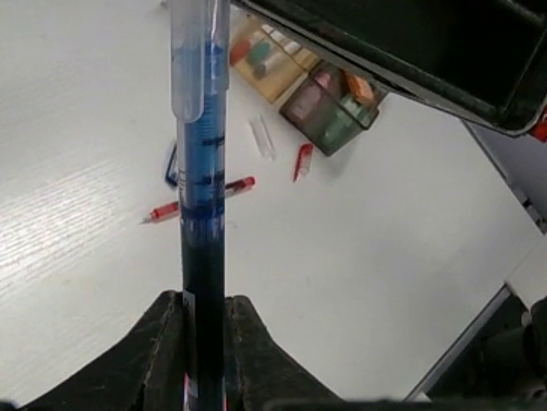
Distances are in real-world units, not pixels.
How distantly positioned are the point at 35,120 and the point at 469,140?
54.3 cm

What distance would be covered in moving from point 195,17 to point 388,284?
513 millimetres

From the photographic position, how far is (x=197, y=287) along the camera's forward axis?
0.423 feet

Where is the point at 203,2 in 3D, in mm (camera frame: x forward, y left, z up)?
(107, 13, 37)

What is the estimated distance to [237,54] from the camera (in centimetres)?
60.2

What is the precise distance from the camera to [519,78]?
143mm

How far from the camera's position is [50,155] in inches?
18.01

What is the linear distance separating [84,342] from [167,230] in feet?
0.389

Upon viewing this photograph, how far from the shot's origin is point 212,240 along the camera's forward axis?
12.6 cm

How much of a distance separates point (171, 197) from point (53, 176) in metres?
0.100

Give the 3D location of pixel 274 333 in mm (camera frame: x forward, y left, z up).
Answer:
(497, -1, -110)

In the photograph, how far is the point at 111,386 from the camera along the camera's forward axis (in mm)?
83

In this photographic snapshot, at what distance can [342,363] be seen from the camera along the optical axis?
520 millimetres

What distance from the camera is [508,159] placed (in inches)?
32.35

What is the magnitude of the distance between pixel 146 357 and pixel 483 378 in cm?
56.1

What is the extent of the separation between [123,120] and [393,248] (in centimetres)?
30.2

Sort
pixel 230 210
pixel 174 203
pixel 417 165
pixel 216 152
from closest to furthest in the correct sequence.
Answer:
pixel 216 152 → pixel 174 203 → pixel 230 210 → pixel 417 165

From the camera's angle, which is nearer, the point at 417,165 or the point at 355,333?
the point at 355,333

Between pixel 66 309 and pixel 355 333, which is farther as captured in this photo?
pixel 355 333

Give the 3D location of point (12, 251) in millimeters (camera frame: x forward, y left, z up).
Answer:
(409, 188, -33)

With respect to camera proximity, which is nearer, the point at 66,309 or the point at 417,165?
the point at 66,309

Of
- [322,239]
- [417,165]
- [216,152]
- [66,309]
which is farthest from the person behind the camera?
[417,165]

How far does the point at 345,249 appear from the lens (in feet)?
1.907
